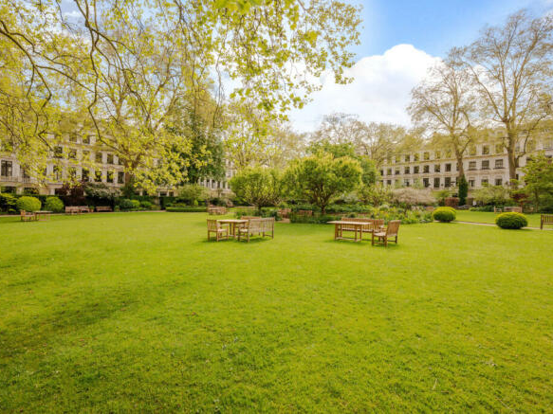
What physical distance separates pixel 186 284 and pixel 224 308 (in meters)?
1.62

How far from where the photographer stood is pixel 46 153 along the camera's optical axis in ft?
25.9

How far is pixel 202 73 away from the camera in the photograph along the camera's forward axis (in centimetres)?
613

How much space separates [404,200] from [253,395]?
27506 mm

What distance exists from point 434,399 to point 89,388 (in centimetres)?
356

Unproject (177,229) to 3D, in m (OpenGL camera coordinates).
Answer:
(-5.78, -1.33, -15.40)

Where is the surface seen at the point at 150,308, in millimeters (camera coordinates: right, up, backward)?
(-2279, -1829, -4728)

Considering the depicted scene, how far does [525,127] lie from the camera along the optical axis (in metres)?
33.1

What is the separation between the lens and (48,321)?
13.7ft

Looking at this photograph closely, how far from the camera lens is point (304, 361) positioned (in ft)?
10.8

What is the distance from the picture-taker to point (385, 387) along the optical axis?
290 centimetres

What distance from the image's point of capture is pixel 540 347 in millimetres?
3718

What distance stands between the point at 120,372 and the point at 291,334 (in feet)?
7.21

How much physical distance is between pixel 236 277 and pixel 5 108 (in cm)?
907

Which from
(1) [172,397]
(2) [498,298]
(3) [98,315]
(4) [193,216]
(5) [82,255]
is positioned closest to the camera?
(1) [172,397]

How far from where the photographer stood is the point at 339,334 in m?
3.91

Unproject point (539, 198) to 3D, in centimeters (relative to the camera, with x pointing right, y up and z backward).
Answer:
(2588, 84, -2746)

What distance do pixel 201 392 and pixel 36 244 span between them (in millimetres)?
11157

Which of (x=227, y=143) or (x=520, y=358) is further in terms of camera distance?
(x=227, y=143)

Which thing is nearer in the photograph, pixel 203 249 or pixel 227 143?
pixel 227 143

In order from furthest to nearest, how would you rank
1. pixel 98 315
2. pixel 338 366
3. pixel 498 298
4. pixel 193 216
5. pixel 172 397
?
pixel 193 216 → pixel 498 298 → pixel 98 315 → pixel 338 366 → pixel 172 397

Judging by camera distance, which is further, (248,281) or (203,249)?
(203,249)

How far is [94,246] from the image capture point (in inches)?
391
